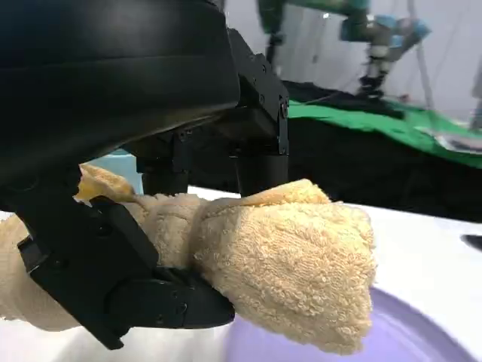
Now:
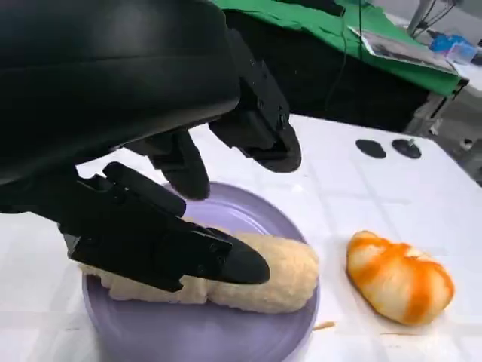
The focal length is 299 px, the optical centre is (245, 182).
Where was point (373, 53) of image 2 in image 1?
[451, 148]
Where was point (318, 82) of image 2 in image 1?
[393, 179]
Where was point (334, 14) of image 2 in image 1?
[396, 118]
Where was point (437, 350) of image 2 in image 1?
out of view
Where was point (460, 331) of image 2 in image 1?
out of view
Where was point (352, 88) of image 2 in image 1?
[431, 184]
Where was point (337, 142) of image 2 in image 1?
[439, 237]
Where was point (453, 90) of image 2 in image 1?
out of view
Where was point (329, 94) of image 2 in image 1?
[406, 190]
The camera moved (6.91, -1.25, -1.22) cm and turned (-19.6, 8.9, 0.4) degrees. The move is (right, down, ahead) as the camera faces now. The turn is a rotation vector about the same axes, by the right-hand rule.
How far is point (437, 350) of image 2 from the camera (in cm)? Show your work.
Match in image 1: out of view, so can't triangulate
Estimated depth ≈ 26.2 cm
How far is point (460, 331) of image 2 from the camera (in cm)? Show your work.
Match in image 1: out of view, so can't triangulate
Estimated depth ≈ 28.2 cm
